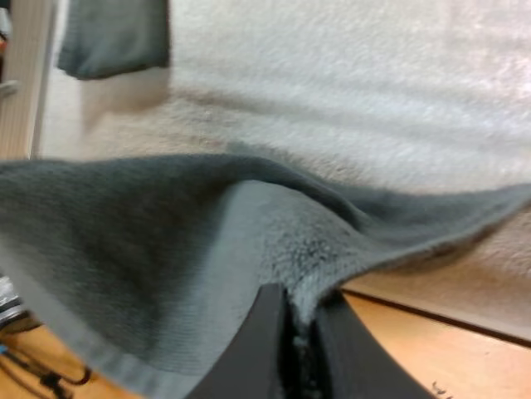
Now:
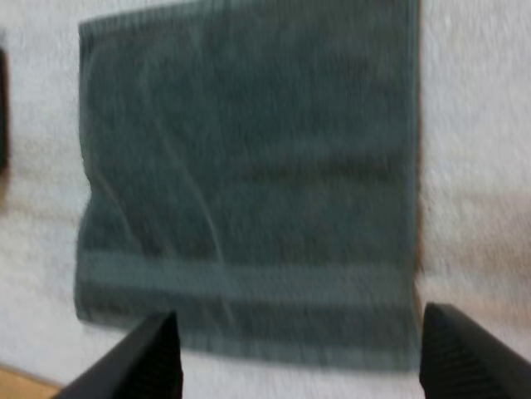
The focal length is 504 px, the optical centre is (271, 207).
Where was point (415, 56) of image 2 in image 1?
out of view
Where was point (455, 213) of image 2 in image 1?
out of view
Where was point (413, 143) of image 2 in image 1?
out of view
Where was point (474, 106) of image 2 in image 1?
out of view
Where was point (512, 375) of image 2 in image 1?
on the gripper
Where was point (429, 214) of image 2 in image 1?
out of view
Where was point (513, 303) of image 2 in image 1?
out of view
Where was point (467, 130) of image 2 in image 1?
out of view
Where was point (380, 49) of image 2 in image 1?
out of view
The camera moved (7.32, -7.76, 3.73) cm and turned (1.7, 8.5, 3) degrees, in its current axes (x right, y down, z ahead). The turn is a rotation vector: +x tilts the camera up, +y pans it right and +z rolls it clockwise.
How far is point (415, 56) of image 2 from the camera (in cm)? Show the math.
In image 1: out of view, so can't triangulate
Depth by eye ≈ 33.8 cm
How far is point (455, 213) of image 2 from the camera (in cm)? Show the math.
In image 1: out of view, so can't triangulate
Depth by eye ≈ 32.3 cm
